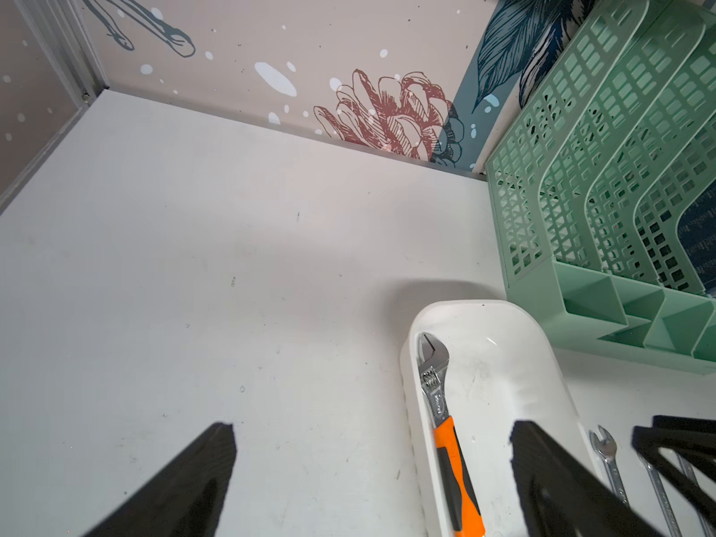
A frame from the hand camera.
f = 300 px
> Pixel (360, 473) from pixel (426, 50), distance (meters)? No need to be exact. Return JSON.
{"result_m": 0.51}
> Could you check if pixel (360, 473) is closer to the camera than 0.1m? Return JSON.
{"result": false}
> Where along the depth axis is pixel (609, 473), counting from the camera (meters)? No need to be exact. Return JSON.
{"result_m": 0.33}
